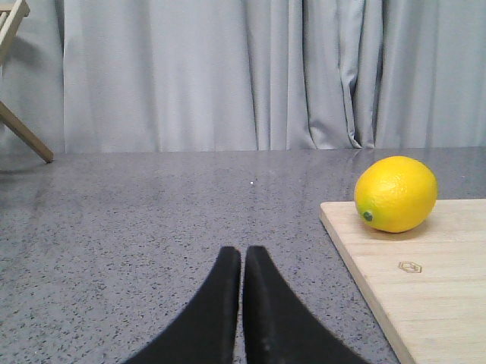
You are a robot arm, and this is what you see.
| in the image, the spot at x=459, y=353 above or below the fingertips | below |
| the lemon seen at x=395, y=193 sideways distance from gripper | right by 13.4 centimeters |
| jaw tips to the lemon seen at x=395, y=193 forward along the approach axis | 19.7 centimeters |
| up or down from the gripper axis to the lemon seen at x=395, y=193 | down |
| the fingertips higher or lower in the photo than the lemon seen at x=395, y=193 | lower |
